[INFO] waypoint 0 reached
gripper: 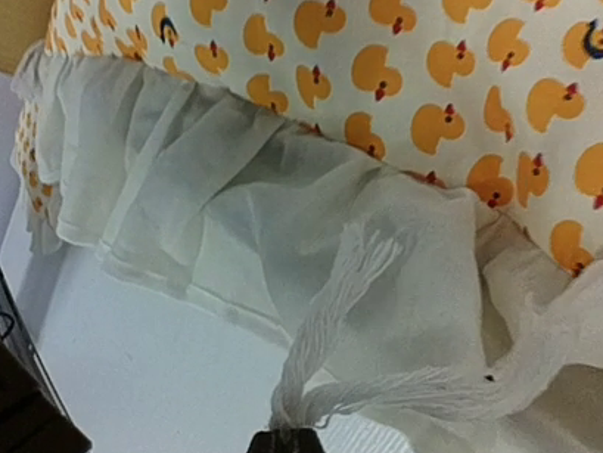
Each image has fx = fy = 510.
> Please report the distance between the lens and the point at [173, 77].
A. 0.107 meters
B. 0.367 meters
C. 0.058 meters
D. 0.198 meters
D. 0.198 meters
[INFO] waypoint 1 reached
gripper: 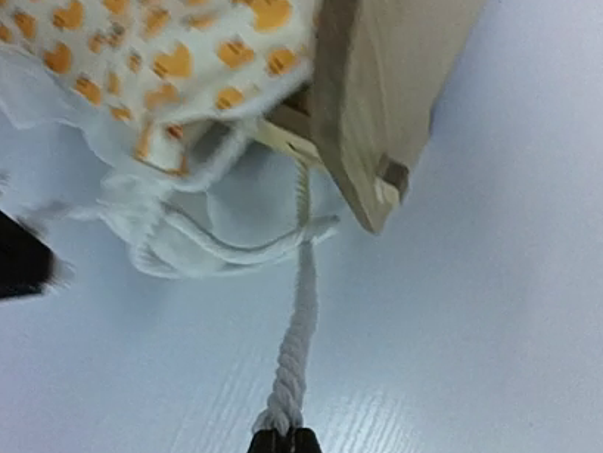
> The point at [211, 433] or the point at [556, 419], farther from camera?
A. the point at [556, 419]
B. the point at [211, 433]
B. the point at [211, 433]
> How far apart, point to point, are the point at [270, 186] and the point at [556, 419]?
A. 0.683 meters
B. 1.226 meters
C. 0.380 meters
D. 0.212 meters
D. 0.212 meters
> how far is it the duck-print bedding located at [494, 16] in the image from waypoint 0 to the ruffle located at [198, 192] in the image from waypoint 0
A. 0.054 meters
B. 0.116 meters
B. 0.116 meters
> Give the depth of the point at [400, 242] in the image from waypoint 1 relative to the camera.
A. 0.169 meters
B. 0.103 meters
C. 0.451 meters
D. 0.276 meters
D. 0.276 meters
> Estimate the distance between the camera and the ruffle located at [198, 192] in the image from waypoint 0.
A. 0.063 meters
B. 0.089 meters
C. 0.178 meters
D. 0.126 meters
C. 0.178 meters
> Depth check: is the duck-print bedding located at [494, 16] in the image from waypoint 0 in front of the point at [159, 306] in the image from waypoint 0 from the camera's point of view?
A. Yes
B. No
A. Yes
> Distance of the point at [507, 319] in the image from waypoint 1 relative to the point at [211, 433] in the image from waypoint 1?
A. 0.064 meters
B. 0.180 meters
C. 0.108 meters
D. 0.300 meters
B. 0.180 meters
